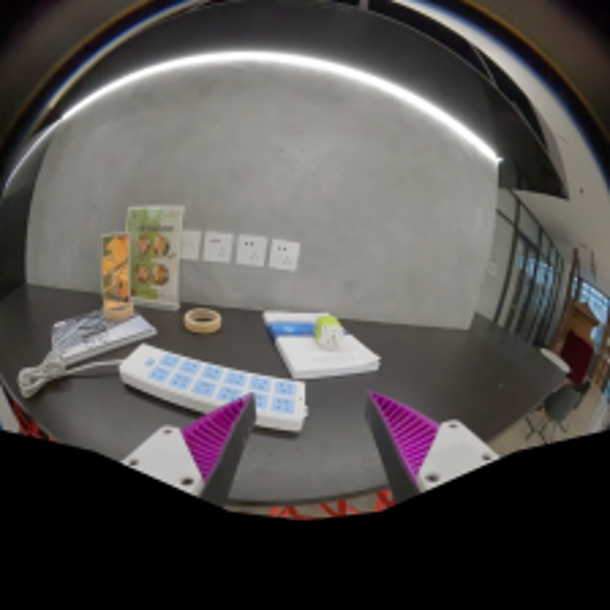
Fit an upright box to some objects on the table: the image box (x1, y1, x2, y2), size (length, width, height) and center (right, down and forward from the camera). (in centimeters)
1. white power strip: [120, 343, 308, 430], [32.3, 8.8, 4.0], [-15.9, 14.0, 35.1] cm

